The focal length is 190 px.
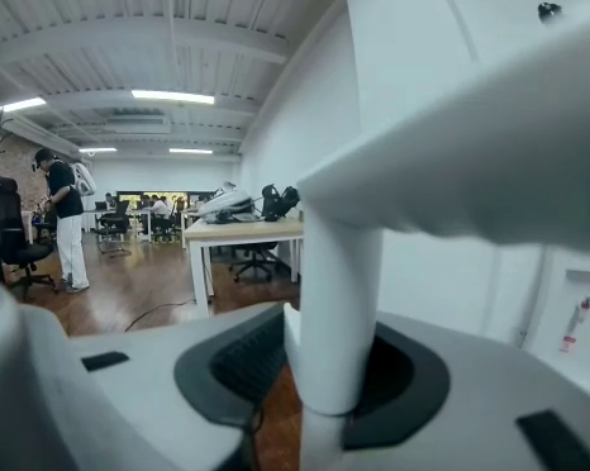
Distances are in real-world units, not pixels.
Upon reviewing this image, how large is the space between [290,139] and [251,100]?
2.13m

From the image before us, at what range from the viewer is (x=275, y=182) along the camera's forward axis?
2.69 meters

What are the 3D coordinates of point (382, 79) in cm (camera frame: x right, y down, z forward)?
(37.1, -66.4, 59.9)

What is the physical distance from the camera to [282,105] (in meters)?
2.27

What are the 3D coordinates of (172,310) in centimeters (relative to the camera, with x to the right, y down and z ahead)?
(-104.7, 67.0, 151.2)

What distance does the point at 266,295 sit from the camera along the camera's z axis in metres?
1.88

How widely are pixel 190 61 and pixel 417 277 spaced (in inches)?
142.49

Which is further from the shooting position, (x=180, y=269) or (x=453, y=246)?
(x=180, y=269)

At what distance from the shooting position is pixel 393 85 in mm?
563

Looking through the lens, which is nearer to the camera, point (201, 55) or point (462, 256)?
point (462, 256)

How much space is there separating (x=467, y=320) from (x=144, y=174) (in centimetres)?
586.5

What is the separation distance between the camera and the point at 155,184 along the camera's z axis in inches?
165.13

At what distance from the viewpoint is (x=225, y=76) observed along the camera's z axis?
2.45 metres

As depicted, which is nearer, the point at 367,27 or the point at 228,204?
the point at 367,27

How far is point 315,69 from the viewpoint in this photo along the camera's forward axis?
1.44 meters

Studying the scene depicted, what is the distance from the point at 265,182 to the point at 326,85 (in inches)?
79.88

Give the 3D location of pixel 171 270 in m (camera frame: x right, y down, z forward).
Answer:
(-1.694, 0.518, 2.465)

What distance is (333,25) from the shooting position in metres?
1.09

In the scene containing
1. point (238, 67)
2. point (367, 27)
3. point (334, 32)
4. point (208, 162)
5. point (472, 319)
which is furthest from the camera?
point (208, 162)

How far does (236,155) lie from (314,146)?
391.0 centimetres

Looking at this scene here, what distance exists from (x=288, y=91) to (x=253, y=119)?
1.96 meters

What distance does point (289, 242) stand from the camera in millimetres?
2389

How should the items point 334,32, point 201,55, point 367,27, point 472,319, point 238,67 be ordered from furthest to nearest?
1. point 238,67
2. point 201,55
3. point 334,32
4. point 367,27
5. point 472,319
